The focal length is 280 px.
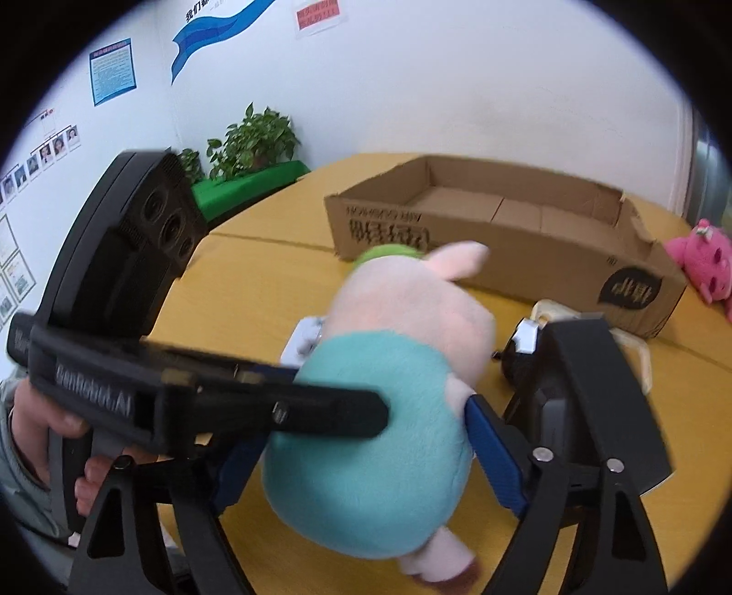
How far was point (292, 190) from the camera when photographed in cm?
76.7

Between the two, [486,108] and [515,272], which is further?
[486,108]

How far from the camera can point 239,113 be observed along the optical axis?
1.230 meters

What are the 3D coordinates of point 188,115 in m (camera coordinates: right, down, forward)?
(-1.380, -1.538, 1.409)

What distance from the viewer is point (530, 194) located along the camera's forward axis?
1.519 ft

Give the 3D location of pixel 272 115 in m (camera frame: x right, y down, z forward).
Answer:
(-0.484, -1.022, 1.105)

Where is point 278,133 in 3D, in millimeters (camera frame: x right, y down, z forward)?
(-413, -843, 1058)

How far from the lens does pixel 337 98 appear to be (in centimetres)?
96.0

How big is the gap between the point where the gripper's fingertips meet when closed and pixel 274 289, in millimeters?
298

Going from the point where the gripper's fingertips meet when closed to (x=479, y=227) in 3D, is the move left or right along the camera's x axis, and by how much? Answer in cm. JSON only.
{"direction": "right", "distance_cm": 10.6}

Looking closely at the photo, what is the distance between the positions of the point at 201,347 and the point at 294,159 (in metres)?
1.335

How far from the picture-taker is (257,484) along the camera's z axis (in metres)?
0.185

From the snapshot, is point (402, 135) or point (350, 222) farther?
point (402, 135)

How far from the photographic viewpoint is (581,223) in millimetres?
404

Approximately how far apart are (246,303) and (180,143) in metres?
2.428

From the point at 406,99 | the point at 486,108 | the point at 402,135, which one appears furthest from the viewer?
the point at 402,135

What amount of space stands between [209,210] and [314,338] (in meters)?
1.024

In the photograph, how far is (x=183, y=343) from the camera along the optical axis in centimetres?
32.9

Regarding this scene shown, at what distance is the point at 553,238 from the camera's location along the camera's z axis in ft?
0.684

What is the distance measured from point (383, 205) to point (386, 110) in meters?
0.949

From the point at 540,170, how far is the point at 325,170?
72.2 centimetres

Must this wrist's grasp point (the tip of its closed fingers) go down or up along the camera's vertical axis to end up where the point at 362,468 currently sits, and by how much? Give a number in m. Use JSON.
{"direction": "down", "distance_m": 0.022}

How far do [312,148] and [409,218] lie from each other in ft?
4.048

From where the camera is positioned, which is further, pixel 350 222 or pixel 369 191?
pixel 369 191

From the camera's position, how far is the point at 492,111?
2.382 ft

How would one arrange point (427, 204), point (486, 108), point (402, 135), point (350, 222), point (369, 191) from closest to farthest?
point (350, 222), point (369, 191), point (427, 204), point (486, 108), point (402, 135)

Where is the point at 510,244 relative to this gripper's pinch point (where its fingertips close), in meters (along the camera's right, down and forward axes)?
(0.136, -0.105, 0.109)
